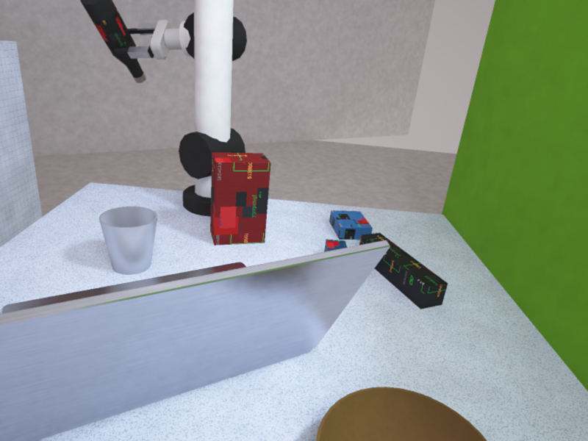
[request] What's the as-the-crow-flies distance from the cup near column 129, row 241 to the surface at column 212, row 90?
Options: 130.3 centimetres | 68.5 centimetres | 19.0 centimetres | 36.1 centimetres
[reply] 36.1 centimetres
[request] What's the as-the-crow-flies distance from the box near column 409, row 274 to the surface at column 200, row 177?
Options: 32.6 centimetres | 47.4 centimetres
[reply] 47.4 centimetres
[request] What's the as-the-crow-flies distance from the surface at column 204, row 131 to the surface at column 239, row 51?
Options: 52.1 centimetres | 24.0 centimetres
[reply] 24.0 centimetres
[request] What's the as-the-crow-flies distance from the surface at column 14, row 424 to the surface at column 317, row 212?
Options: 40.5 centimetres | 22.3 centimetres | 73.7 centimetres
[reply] 73.7 centimetres
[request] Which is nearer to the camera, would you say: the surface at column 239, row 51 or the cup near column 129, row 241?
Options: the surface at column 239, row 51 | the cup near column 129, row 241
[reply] the cup near column 129, row 241
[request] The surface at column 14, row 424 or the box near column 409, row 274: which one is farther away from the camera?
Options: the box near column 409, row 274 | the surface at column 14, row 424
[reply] the box near column 409, row 274
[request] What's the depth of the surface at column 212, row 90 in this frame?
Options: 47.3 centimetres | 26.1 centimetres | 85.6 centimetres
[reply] 85.6 centimetres
